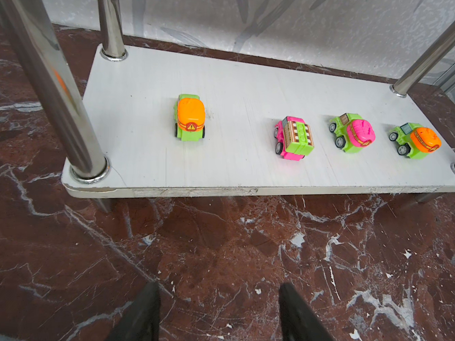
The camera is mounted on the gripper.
To line the tool tip up with the orange-and-green toy car at (x=188, y=108), do you move up or down in the image?
A) down B) up
B) up
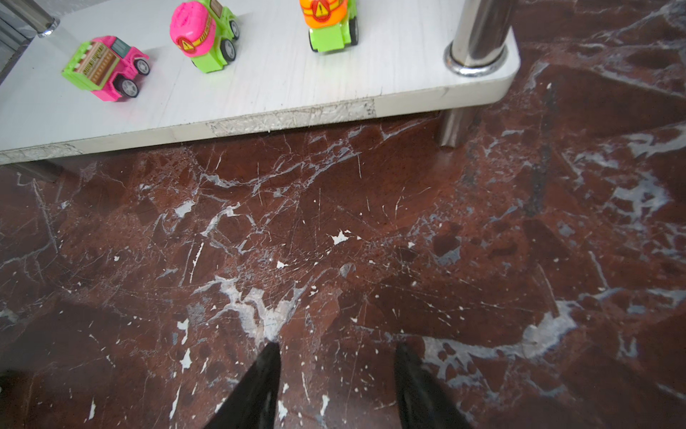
To line the tool tip up with the pink-topped car at (x=103, y=67), do you move up or down in the image?
A) up B) down
A) up
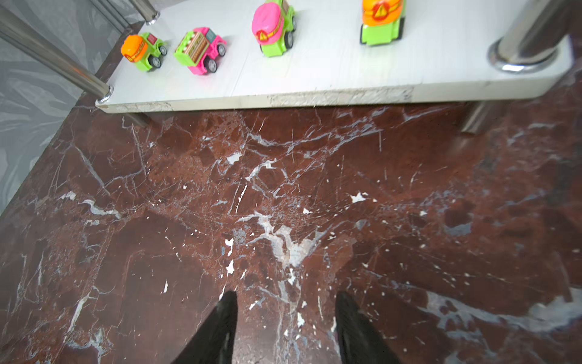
To line the tool tip up with the chrome post at (x=524, y=52), do you move up or down in the image?
A) down B) up
B) up
